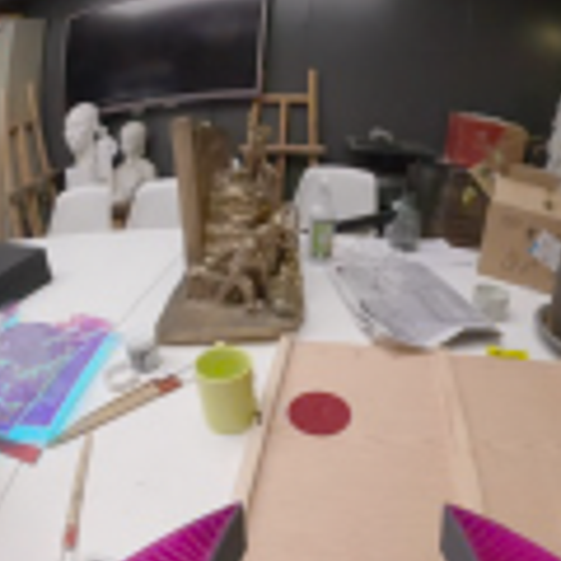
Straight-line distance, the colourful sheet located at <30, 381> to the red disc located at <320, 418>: 48.8 cm.
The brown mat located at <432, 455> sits 47.2 cm from the camera.
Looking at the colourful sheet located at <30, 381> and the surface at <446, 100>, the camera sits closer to the colourful sheet located at <30, 381>.
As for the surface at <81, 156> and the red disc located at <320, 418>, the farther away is the surface at <81, 156>.
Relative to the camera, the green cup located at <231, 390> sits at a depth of 49.4 cm.
